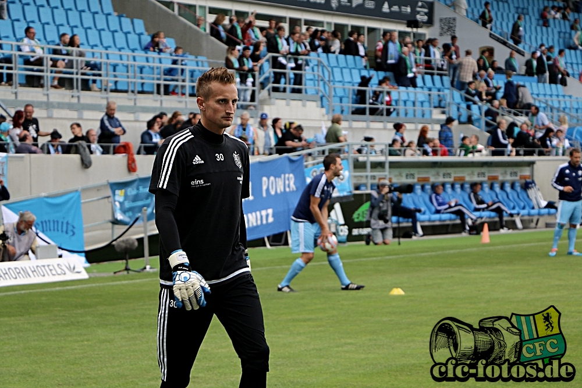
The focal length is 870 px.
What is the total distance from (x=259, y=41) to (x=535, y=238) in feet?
35.0

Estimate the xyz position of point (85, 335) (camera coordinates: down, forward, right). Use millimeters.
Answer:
(1674, 10336, -2433)

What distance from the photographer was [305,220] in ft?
45.1

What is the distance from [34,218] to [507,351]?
10.3 m

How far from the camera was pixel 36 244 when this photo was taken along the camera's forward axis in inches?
635

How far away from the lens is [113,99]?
964 inches

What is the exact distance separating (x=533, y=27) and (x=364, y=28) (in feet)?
41.7

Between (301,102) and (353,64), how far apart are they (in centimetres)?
572

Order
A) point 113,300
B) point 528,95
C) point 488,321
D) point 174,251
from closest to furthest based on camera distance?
point 174,251 → point 488,321 → point 113,300 → point 528,95

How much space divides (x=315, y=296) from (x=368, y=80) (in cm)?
1853

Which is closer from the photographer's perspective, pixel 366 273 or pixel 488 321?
pixel 488 321

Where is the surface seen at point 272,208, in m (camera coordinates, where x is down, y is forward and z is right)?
(0.37, 21.62, -0.45)

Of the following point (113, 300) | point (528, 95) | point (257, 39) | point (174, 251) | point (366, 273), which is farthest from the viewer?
point (528, 95)

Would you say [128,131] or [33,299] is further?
[128,131]

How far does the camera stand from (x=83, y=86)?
24.2 metres

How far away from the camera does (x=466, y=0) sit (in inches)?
1762

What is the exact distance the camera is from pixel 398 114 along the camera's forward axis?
107 ft

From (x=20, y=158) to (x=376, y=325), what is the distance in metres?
10.9

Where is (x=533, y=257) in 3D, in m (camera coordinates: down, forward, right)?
(1.39, 19.14, 5.32)

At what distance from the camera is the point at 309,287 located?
1477 cm

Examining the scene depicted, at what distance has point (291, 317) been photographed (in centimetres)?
1135

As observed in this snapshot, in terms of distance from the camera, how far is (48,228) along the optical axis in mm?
16953

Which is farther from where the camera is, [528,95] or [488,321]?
[528,95]
